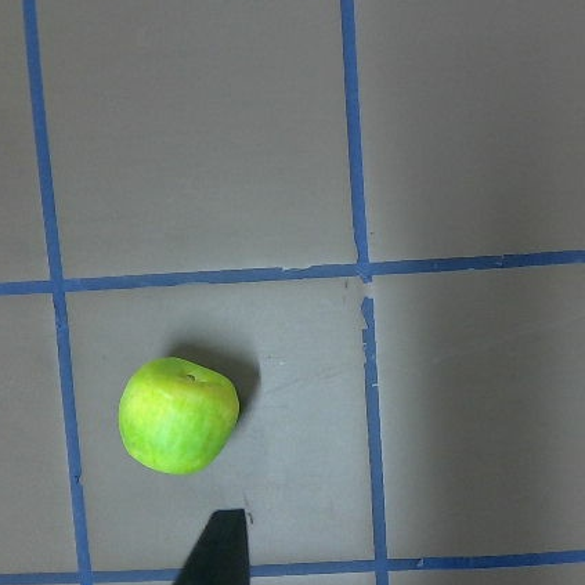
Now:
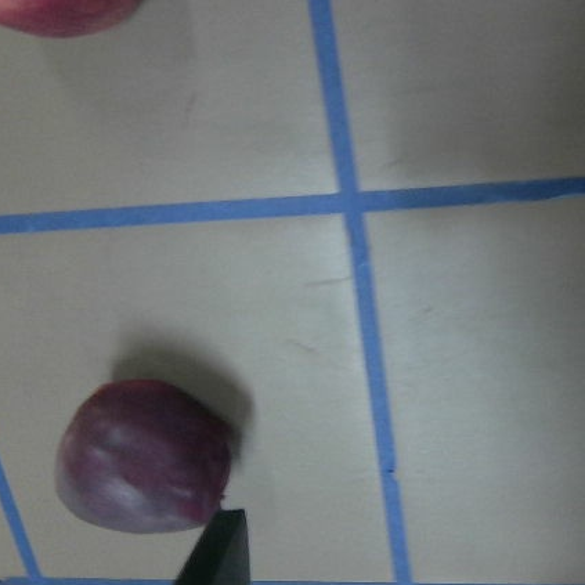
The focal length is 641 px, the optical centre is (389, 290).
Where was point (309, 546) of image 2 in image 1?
[26, 544]
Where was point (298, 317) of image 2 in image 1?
[25, 362]
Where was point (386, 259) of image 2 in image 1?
[82, 323]
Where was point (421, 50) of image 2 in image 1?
[102, 200]
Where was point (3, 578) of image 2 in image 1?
out of view
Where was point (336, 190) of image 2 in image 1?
[52, 279]
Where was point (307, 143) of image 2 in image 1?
[35, 250]
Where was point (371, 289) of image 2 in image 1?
[72, 343]
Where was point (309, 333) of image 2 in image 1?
[32, 374]
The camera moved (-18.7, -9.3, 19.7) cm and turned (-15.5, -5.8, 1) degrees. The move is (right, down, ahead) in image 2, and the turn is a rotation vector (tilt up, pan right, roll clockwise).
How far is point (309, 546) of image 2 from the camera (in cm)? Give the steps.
Same point in image 1: (26, 544)
Lens distortion: small
Corrected for the turn = (26, 544) rotated by (15.5, 5.8, -1) degrees = (130, 356)
Parallax in y = 356 − 546 = -190 px
Pixels from centre = 356 − 290 = 66 px
Depth = (focal length × move down − pixels from centre × move ahead) ÷ parallax = (641 × (-9.3) − 66 × 19.7) ÷ (-190) = (-5961.3 − 1300.2) ÷ (-190) = -7261.5 ÷ (-190) = 38.2 cm
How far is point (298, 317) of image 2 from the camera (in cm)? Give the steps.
Same point in image 1: (25, 362)
Lens distortion: small
Corrected for the turn = (25, 362) rotated by (15.5, 5.8, -1) degrees = (105, 194)
Parallax in x = 105 − 298 = -193 px
Pixels from centre = 105 − 389 = -284 px
Depth = (focal length × move right − pixels from centre × move ahead) ÷ parallax = (641 × (-18.7) − (-284) × 19.7) ÷ (-193) = (-11986.7 − (-5594.8)) ÷ (-193) = -6391.9 ÷ (-193) = 33.1 cm
